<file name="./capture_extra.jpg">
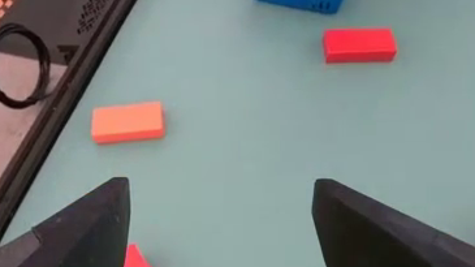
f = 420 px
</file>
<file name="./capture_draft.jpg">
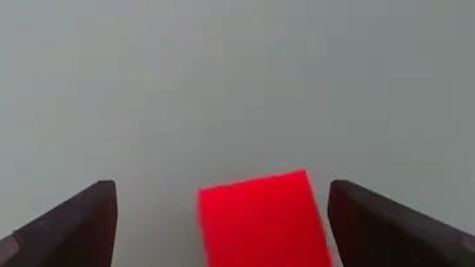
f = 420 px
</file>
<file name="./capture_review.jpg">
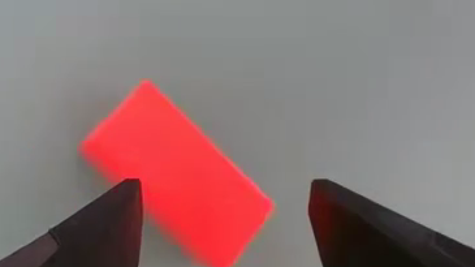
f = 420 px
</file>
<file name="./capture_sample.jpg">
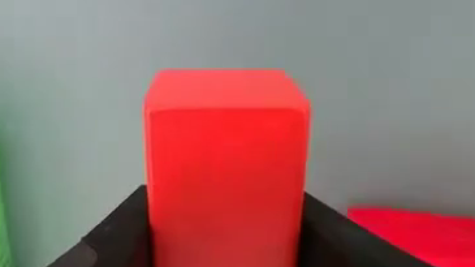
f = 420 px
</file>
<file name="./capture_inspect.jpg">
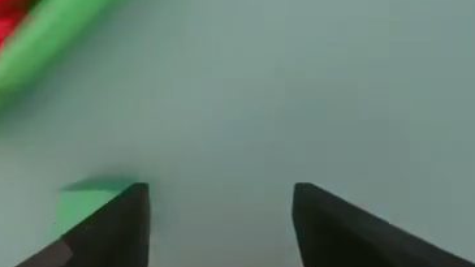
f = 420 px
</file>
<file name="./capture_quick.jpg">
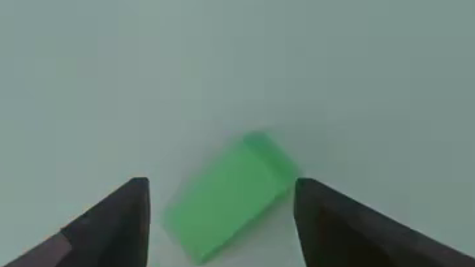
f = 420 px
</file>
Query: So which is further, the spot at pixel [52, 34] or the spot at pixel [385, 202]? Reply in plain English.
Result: My answer is the spot at pixel [52, 34].
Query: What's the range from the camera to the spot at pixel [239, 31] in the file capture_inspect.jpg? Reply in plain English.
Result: 197 mm or so.
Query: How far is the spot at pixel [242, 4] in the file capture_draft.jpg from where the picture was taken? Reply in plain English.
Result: Estimated at 164 mm.
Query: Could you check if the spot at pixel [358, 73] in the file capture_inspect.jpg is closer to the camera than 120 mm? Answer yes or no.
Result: no
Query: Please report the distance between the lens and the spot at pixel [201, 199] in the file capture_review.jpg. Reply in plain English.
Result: 132 mm or so.
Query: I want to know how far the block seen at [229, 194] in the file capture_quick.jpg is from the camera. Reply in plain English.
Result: Somewhere near 186 mm.
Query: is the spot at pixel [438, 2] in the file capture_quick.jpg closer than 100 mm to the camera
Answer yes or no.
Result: no
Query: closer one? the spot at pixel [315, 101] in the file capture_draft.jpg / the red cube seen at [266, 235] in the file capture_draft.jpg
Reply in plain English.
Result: Closer: the red cube seen at [266, 235] in the file capture_draft.jpg
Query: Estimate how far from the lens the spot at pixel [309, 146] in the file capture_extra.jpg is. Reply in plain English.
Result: Estimated at 356 mm.
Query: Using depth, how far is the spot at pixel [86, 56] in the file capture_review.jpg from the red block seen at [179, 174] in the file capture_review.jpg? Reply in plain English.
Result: Somewhere around 59 mm.
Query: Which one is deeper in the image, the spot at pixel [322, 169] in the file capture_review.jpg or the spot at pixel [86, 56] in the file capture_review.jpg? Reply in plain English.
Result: The more distant is the spot at pixel [322, 169] in the file capture_review.jpg.
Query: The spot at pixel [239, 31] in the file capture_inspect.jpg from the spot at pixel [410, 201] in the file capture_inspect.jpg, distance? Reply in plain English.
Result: Estimated: 109 mm.
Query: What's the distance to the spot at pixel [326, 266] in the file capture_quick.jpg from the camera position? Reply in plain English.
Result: The spot at pixel [326, 266] in the file capture_quick.jpg sits about 90 mm away.
